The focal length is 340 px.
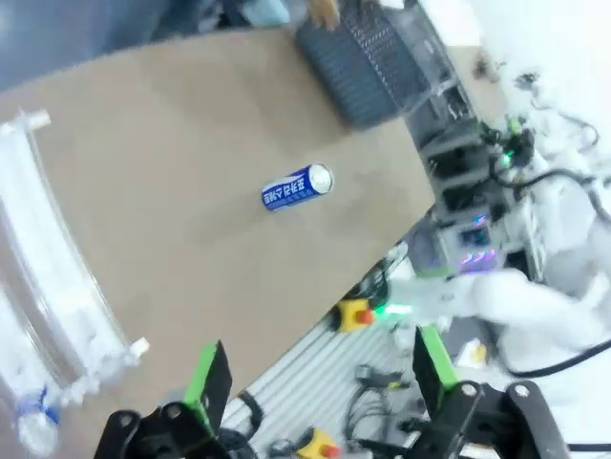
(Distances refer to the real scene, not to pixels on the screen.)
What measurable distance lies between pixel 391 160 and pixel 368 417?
0.741 meters

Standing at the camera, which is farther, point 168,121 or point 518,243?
point 518,243

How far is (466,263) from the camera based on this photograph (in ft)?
10.281

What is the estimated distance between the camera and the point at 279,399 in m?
0.736

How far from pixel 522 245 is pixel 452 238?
2.214 feet

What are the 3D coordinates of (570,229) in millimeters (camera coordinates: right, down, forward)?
(1998, -141, 2159)

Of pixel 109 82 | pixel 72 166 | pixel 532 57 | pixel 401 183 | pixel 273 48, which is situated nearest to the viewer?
pixel 72 166

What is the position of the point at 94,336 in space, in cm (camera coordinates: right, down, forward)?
(-29.2, 11.9, 39.0)

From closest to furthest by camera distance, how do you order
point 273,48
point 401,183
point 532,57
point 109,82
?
point 109,82 < point 273,48 < point 401,183 < point 532,57

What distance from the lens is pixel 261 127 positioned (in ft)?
2.074

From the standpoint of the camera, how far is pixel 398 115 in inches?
28.05

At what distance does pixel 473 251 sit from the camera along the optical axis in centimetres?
304.8

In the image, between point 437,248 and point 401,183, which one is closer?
point 401,183

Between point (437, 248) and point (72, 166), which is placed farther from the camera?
point (437, 248)

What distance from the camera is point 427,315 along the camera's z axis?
91.9 cm

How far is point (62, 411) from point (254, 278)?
37.7 cm

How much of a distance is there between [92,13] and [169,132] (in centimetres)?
132.4

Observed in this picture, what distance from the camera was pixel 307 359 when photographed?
0.807 m

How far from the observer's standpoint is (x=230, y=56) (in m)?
0.601

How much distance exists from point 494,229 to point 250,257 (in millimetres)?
2907

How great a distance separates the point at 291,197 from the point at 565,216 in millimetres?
2579

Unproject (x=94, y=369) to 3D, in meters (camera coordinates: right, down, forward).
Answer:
(-0.293, 0.164, 0.379)

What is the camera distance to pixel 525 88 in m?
2.126
